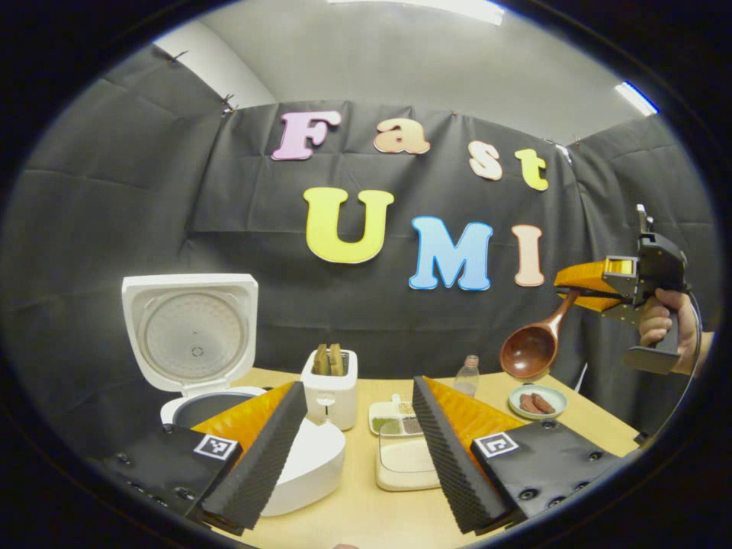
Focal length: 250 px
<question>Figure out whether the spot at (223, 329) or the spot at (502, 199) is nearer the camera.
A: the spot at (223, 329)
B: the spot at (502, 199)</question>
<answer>A: the spot at (223, 329)</answer>
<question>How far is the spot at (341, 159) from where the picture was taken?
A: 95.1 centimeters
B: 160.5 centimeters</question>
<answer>A: 95.1 centimeters</answer>
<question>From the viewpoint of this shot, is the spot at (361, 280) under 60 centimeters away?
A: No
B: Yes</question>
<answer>A: No</answer>
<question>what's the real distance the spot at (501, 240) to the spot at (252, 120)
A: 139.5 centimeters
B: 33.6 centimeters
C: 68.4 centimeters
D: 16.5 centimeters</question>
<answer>A: 139.5 centimeters</answer>
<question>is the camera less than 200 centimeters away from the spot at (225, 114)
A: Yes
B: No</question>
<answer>A: Yes</answer>
